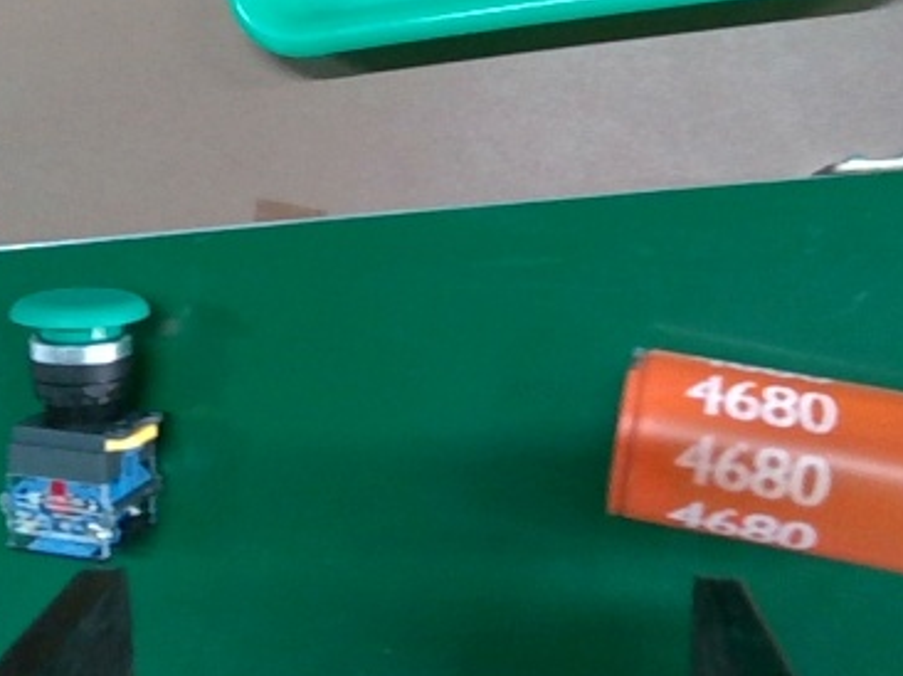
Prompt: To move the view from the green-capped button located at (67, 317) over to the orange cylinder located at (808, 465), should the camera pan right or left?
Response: Right

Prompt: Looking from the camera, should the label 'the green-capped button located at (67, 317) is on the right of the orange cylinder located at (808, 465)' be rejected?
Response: Yes

